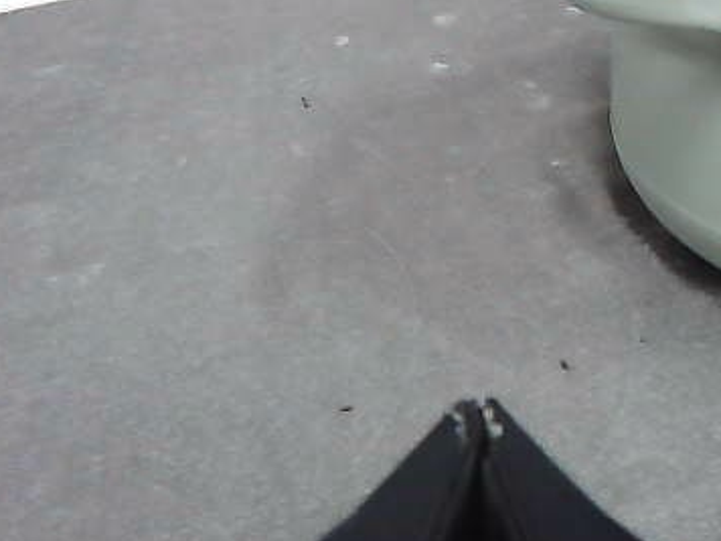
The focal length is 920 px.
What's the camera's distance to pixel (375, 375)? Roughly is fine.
About 13 in
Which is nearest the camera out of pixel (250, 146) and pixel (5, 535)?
Pixel (5, 535)
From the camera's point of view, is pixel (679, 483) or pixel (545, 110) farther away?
Pixel (545, 110)
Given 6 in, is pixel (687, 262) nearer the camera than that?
No
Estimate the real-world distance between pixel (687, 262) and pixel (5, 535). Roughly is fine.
About 10 in
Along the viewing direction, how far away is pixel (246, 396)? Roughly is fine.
About 13 in
